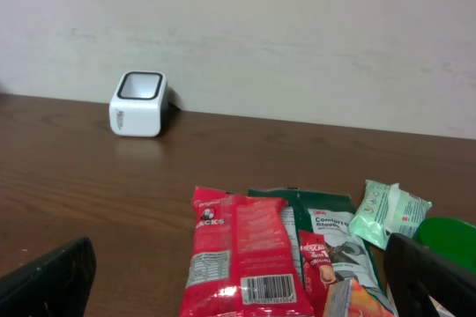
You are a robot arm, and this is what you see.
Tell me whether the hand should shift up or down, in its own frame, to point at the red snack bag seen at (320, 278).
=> Down.
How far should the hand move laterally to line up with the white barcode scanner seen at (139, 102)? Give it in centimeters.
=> Left: 16.8 cm.
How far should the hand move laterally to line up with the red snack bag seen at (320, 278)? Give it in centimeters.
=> Right: 7.6 cm.
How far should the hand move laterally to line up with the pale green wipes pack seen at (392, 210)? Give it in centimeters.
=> Right: 18.4 cm.
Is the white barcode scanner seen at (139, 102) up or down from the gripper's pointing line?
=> Down.
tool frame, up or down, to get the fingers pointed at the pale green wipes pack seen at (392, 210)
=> Down.
